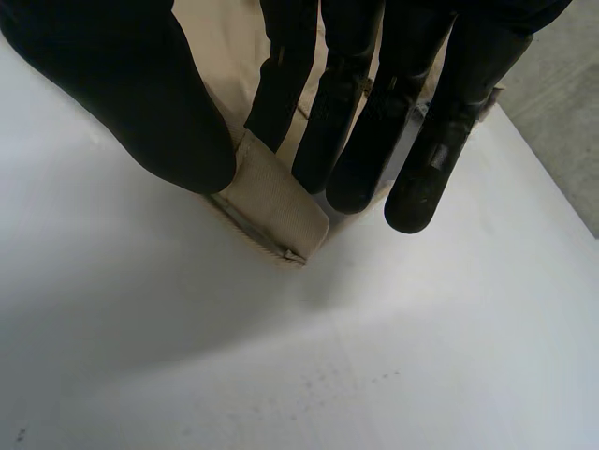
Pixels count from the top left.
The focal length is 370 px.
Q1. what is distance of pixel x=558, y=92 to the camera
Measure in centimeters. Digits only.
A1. 53.8

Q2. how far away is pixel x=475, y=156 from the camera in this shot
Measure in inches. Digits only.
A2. 16.5

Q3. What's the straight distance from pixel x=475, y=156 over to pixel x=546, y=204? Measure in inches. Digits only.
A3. 5.1

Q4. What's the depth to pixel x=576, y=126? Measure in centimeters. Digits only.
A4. 52.2

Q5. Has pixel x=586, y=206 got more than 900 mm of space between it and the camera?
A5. Nope.

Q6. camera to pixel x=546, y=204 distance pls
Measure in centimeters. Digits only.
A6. 46.1

